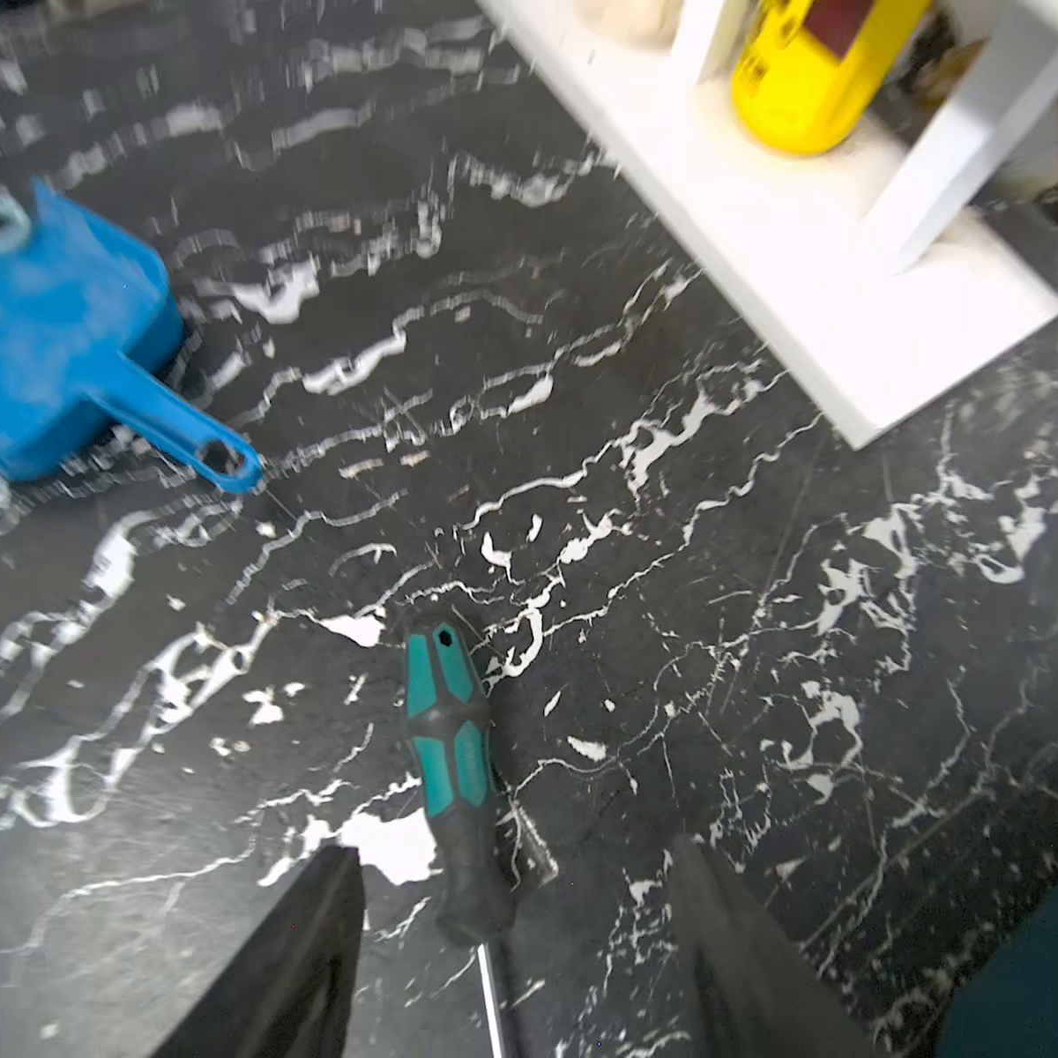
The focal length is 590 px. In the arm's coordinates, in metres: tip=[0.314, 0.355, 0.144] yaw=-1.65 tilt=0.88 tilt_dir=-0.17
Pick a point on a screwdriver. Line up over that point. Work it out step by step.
Screwdriver: at (450, 725)
Where the gripper would land: (484, 843)
Offset right in the picture ≈ -0.014 m
Offset up in the picture ≈ 0.033 m
Picture right, in the arm's axes = (cos(yaw), sin(yaw)) = (cos(-1.65), sin(-1.65)) = (-0.079, -0.997)
Picture up, in the arm's axes = (-sin(yaw), cos(yaw)) = (0.997, -0.079)
Move = offset right · picture right + offset up · picture up = -0.014 · (-0.079, -0.997) + 0.033 · (0.997, -0.079) = (0.034, 0.011) m
Target = tip + move = (0.314, 0.355) + (0.034, 0.011) = (0.348, 0.366) m
Distance to move = √(0.034² + 0.011²) = 0.036 m
Lined up already (within 0.02 m)? 0.036 ≥ 0.02, so no
